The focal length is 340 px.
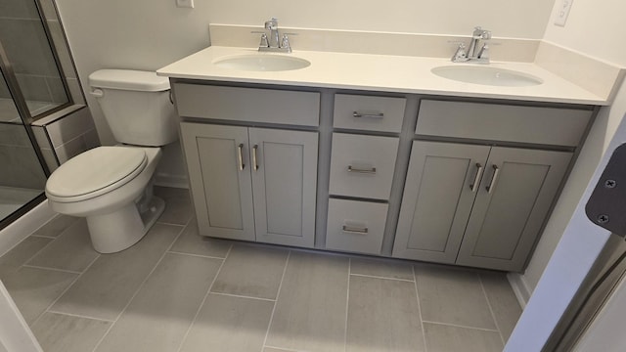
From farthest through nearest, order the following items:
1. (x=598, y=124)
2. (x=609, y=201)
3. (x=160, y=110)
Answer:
(x=160, y=110), (x=598, y=124), (x=609, y=201)

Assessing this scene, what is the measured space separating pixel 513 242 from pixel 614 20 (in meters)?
0.87

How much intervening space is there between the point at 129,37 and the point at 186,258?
120 cm

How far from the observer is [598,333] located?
371mm

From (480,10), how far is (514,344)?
150 centimetres

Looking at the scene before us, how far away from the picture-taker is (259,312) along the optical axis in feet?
4.66

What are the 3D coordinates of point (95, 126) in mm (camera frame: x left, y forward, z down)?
(1330, 2102, -302)

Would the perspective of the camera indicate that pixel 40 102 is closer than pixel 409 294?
No

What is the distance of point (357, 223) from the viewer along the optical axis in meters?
1.54

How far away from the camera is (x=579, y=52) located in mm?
1304

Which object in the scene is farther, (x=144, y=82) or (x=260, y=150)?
(x=144, y=82)

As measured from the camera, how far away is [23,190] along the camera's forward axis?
6.51 ft

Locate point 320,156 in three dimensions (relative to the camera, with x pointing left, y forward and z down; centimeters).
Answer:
(-3, 142, -8)

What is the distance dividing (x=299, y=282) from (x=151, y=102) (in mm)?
1149

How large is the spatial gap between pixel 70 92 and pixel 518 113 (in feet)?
7.49

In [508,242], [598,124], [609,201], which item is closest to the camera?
[609,201]

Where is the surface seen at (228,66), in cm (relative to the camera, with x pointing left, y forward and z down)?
(40, 163, -52)

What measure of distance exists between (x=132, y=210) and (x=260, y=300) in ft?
2.65

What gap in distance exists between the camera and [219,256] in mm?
1696

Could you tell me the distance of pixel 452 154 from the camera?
1315 mm

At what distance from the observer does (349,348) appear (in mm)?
1292

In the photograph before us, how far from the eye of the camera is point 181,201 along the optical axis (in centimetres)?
210
